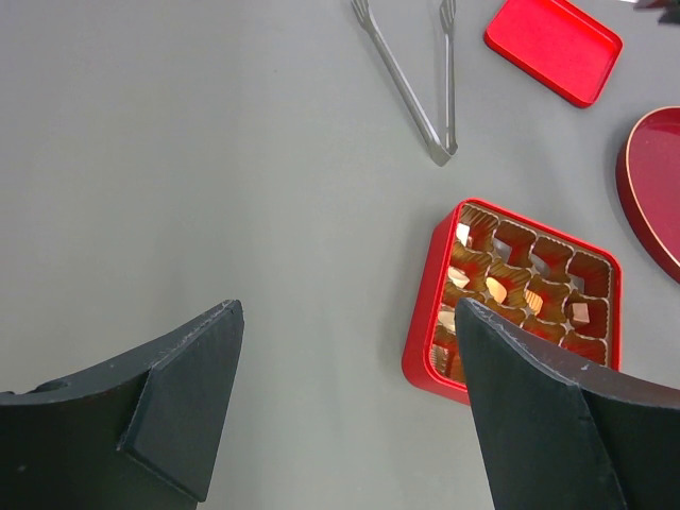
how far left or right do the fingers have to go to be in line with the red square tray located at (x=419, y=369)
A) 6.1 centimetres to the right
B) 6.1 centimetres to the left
A)
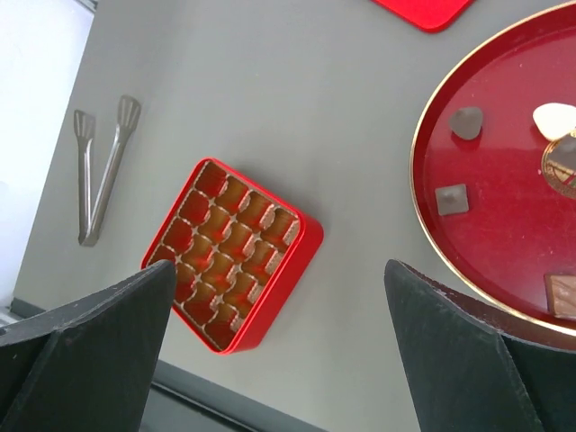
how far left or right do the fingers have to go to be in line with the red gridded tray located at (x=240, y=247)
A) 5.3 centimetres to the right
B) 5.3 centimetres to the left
B)
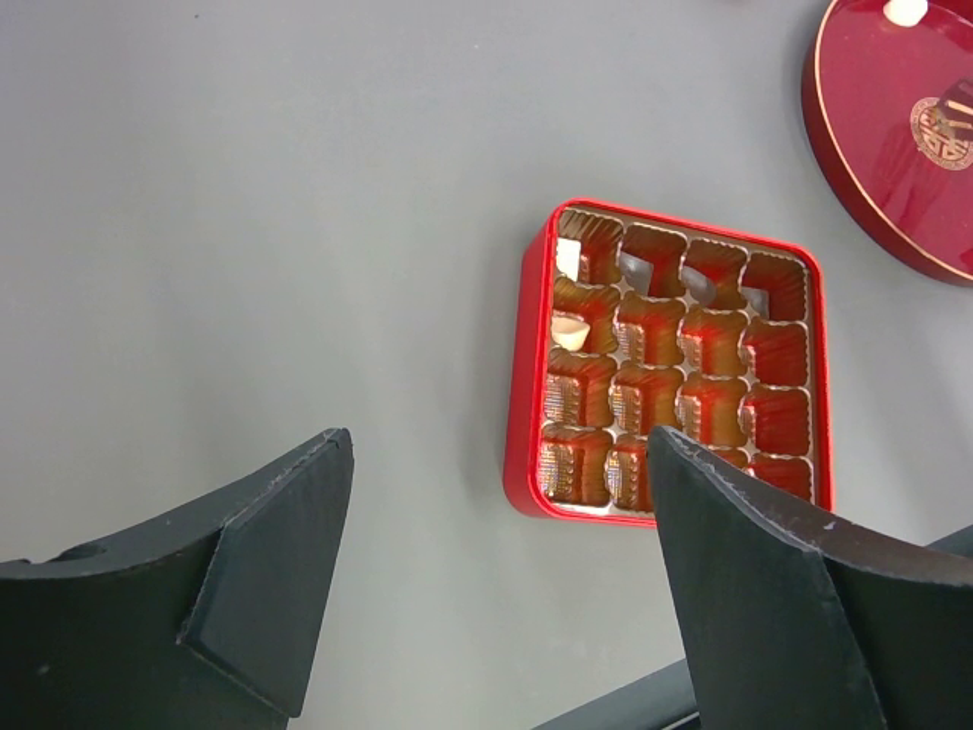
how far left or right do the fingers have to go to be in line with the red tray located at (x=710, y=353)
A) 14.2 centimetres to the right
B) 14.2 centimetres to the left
A)
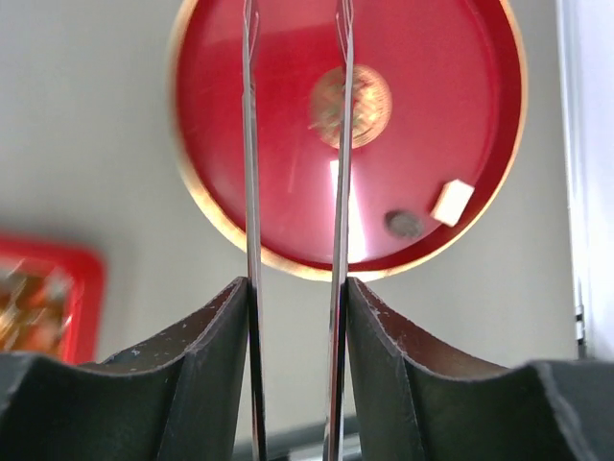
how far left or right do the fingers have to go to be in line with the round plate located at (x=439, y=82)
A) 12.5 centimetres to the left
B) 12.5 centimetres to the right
B)
